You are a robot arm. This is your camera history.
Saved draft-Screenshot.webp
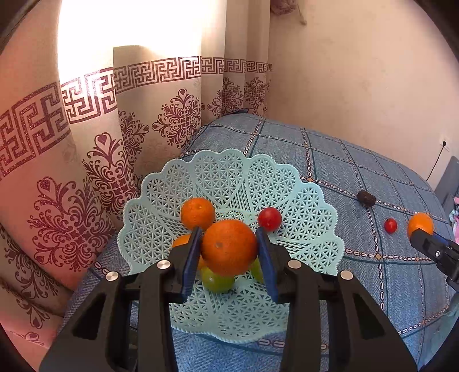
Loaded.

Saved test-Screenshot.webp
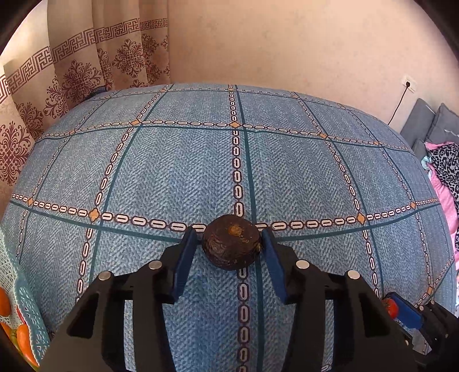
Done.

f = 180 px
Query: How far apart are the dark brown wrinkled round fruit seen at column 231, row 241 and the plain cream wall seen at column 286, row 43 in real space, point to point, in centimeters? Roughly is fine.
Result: around 93 cm
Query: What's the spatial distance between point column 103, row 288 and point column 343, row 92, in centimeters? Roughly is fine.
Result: around 117 cm
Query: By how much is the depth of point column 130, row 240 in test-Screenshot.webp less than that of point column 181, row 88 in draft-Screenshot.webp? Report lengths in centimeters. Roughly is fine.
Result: 19 cm
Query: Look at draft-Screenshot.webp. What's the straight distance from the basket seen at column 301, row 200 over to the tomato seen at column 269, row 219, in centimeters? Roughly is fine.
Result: around 5 cm
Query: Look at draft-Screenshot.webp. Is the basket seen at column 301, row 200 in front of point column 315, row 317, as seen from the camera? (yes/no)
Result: no
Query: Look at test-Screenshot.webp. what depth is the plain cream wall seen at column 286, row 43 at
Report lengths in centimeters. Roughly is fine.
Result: around 60 cm
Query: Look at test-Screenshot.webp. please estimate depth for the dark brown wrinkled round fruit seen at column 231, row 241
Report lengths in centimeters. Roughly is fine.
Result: around 10 cm
